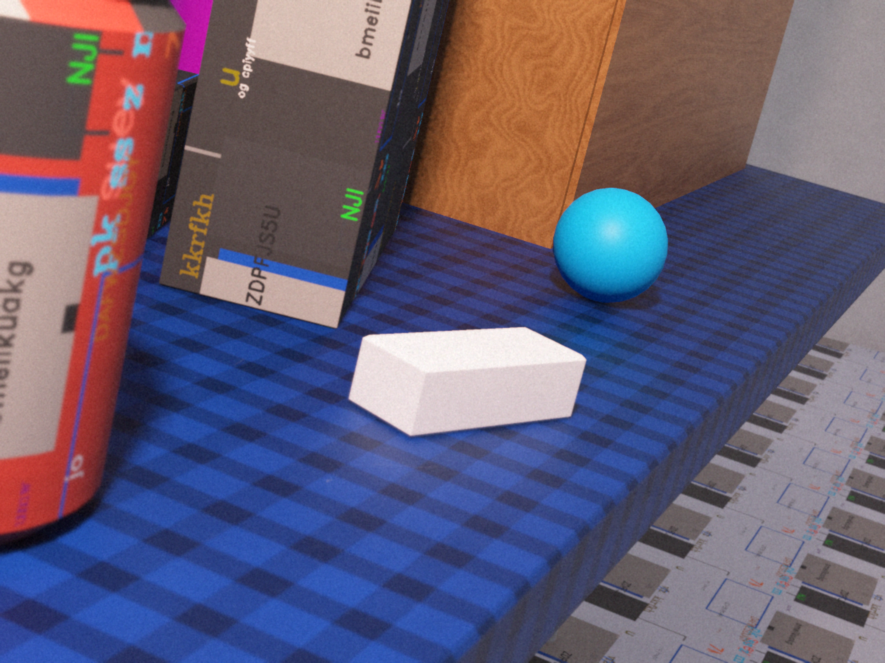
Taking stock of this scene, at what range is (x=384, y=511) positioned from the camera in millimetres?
349

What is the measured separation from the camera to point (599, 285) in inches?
23.05

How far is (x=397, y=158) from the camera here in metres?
0.554

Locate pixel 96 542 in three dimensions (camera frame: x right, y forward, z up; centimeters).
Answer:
(-6.9, 30.0, -4.2)

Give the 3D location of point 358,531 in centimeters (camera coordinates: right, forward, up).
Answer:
(-1.9, 33.5, -4.5)

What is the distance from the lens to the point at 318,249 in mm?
473

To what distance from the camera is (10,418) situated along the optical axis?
0.897 ft

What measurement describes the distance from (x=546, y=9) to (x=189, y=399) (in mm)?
336

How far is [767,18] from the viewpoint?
1018 mm

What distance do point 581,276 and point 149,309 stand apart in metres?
0.196

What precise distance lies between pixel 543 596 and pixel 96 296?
0.131 meters

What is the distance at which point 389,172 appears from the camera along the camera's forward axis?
0.531 m

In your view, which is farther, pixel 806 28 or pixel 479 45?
pixel 806 28

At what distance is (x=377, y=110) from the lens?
0.460 m

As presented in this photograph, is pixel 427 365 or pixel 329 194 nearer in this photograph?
pixel 427 365

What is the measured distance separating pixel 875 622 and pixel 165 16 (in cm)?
193.0

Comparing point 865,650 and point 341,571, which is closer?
point 341,571
